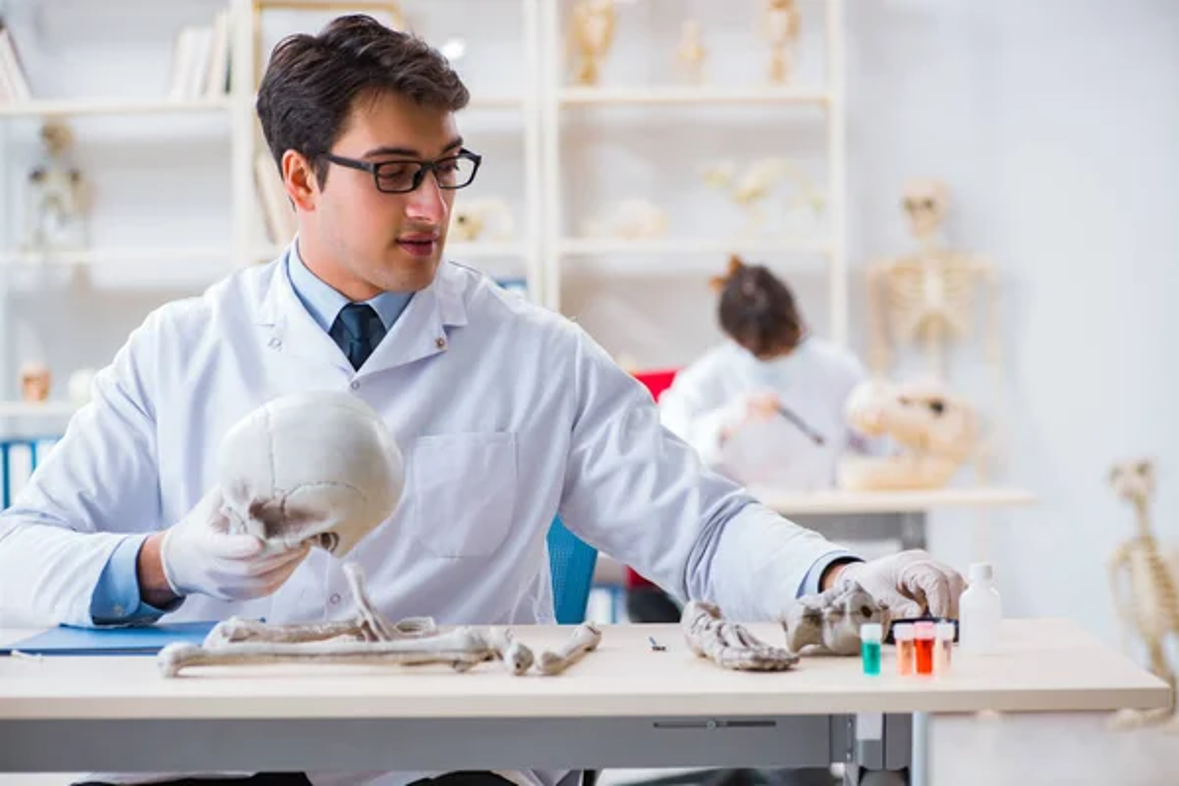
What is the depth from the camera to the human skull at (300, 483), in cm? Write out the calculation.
Opposite edges: (217, 472), (404, 472)
Real size across the view ≈ 16.8 cm
Apparent size = 404 - 217 = 187 px
Focal length ≈ 2680 px
Distance from the camera = focal length * real size / apparent size = 2680 * 16.8 / 187 = 240.8 cm
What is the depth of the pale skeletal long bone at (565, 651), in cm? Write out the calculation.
Opposite edges: (536, 674), (597, 628)
Real size across the view ≈ 6.9 cm
Apparent size = sqrt((597 - 536)^2 + (674 - 628)^2) = 76 px
Distance from the camera = focal length * real size / apparent size = 2680 * 6.9 / 76 = 243.3 cm
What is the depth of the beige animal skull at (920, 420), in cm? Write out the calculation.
Opposite edges: (848, 399), (978, 434)
Real size across the view ≈ 26.9 cm
Apparent size = sqrt((978 - 848)^2 + (434 - 399)^2) = 135 px
Distance from the camera = focal length * real size / apparent size = 2680 * 26.9 / 135 = 534.0 cm
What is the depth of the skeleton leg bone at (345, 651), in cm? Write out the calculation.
Opposite edges: (158, 657), (494, 648)
Real size across the view ≈ 29.8 cm
Apparent size = sqrt((494 - 158)^2 + (657 - 648)^2) = 336 px
Distance from the camera = focal length * real size / apparent size = 2680 * 29.8 / 336 = 237.7 cm
